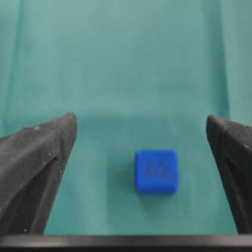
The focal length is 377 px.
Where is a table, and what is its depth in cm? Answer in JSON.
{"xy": [131, 39], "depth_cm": 42.6}
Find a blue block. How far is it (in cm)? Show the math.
Position in the image: (157, 171)
Edges: (134, 172), (178, 172)
Apparent span = 178 - 134 = 44 px
True span ~ 3.9 cm
Distance = focal length * true span / apparent span = 377 * 3.9 / 44 = 33.4 cm
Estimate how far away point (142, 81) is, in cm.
41.0
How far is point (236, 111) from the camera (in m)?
0.396
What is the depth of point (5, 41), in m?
0.429
